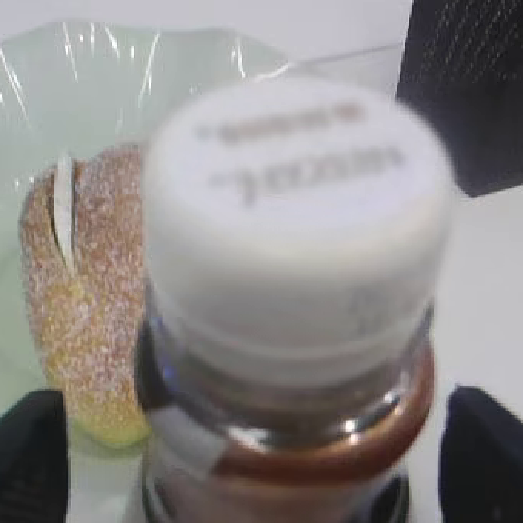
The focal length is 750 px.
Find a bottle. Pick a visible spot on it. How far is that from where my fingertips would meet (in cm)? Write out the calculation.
Where the fingertips would meet: pixel (253, 440), depth ≈ 12.0 cm
Bottle: pixel (297, 197), depth ≈ 6.8 cm
Ahead = object depth - fingertip depth = 6.8 - 12.0 = -5.2 cm
Right of the fingertips ≈ 0.3 cm
Down from the fingertips ≈ -3.6 cm
Total distance = sqrt(ahead^2 + right^2 + down^2) = sqrt((-5.2)^2 + 0.3^2 + (-3.6)^2) = 6.3 cm
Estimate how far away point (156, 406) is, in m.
0.088
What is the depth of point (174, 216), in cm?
7.1
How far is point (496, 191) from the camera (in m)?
0.335
